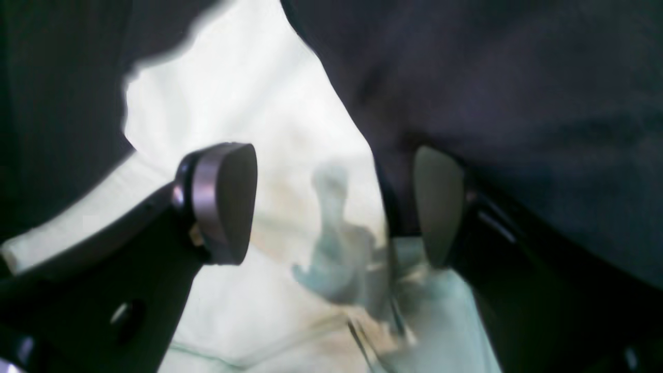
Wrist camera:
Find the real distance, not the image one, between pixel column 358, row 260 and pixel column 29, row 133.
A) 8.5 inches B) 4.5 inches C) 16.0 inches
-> C
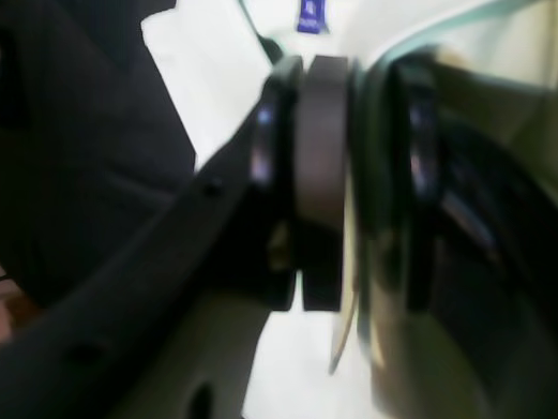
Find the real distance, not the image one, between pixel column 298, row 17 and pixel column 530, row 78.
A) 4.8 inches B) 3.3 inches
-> B
